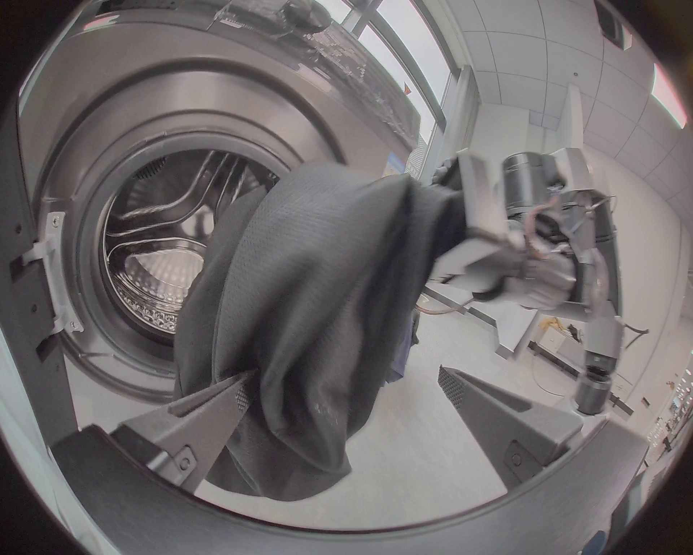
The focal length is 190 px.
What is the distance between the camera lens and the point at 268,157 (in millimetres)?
171

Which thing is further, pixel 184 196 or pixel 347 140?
pixel 184 196

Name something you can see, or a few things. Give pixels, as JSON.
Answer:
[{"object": "fabric", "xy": [310, 310]}]

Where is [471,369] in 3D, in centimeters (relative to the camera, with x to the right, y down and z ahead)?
(80.7, 59.7, 98.3)

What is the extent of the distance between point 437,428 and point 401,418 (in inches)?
6.25

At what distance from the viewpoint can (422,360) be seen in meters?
0.963

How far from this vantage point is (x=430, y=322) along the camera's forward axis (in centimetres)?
152.3

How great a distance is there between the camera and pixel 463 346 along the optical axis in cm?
126.3

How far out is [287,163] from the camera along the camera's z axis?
191 mm

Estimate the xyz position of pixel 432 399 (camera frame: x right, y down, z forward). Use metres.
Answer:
(0.380, 0.541, 0.691)

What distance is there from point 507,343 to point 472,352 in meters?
0.415

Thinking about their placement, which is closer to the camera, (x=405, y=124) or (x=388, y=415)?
(x=405, y=124)

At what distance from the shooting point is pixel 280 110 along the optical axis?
0.155m

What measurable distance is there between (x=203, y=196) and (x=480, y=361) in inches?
67.39

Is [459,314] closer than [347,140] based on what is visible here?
No

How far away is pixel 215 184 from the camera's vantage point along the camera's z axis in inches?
13.60

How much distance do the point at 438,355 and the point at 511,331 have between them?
0.895 meters

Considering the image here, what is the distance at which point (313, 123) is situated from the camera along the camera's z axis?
18.3cm
